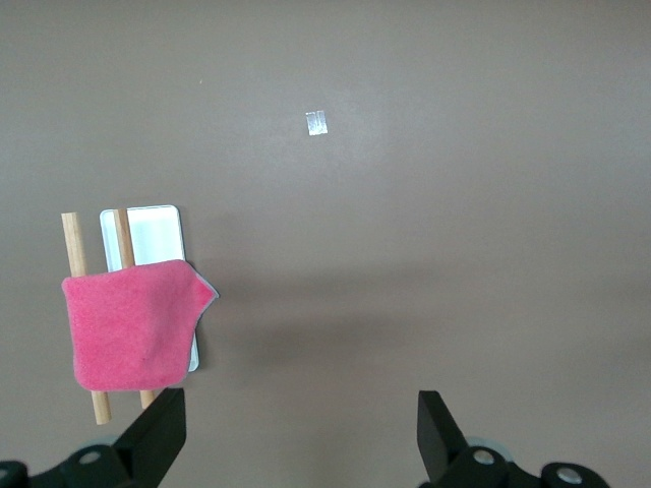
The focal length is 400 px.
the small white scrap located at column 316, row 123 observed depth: 52.7 centimetres
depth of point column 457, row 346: 57.2 centimetres
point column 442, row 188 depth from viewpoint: 54.1 centimetres
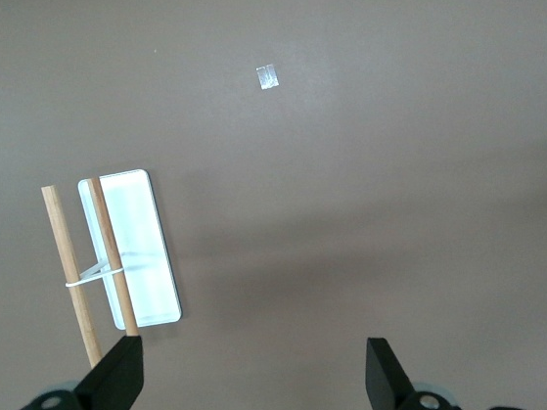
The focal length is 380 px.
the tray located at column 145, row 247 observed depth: 57.5 centimetres
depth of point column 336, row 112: 53.2 centimetres
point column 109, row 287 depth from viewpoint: 59.0 centimetres
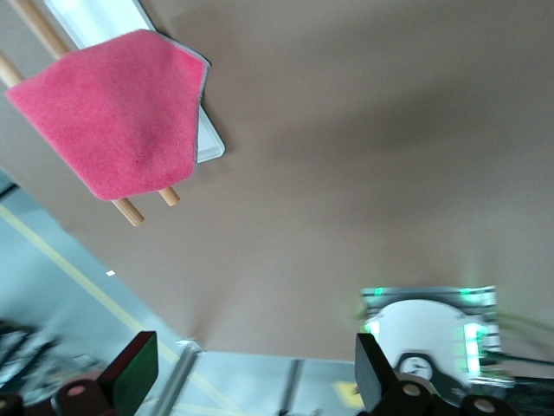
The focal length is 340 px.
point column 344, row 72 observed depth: 34.2 centimetres
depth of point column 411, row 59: 31.7 centimetres
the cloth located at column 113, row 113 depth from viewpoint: 32.2 centimetres
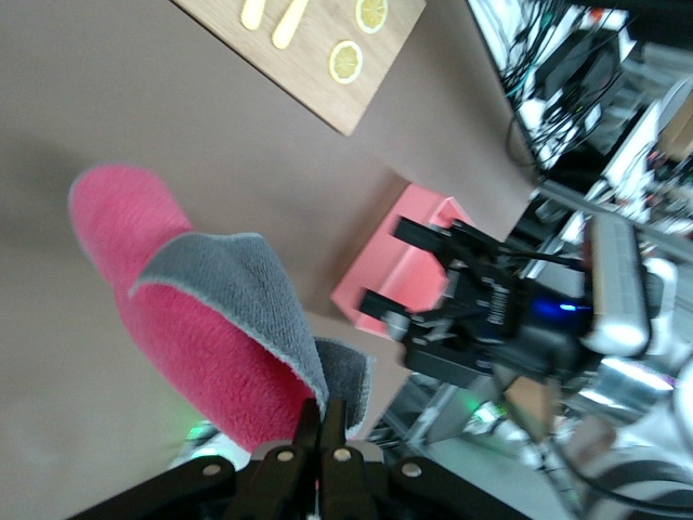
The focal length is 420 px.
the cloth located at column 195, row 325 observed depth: 18.0 centimetres
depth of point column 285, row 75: 56.7 centimetres
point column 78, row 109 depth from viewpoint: 44.4 centimetres
